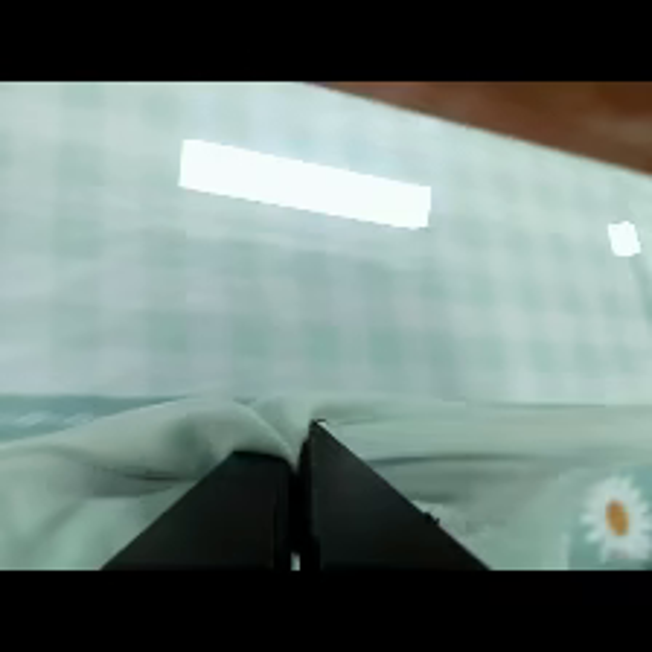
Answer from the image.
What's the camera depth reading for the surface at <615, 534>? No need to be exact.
77cm.
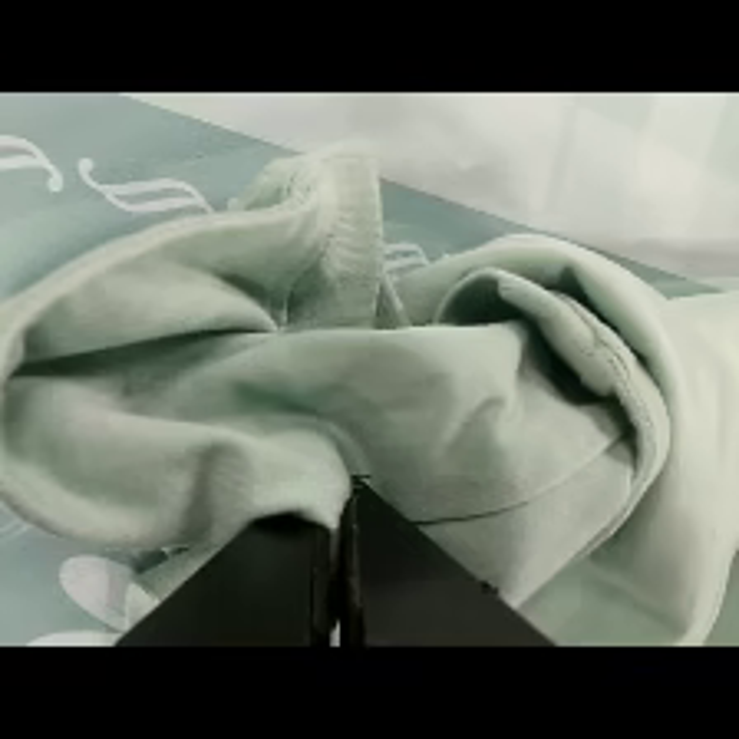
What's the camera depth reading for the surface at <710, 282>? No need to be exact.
30cm.
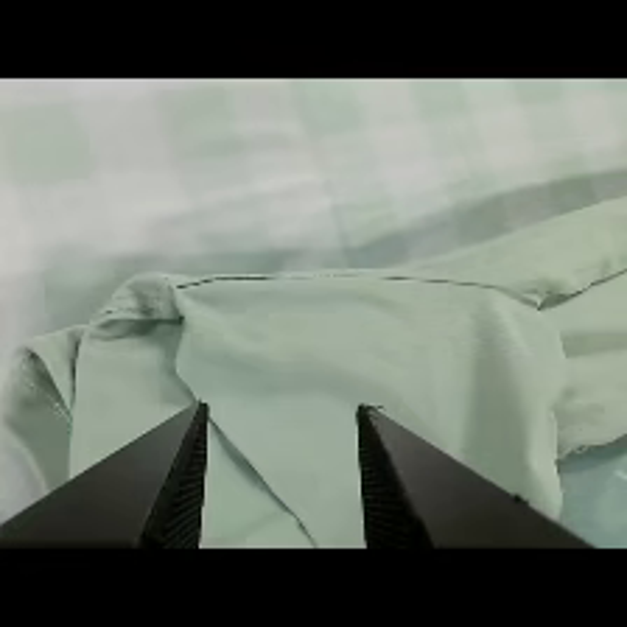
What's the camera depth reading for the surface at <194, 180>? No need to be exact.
34cm.
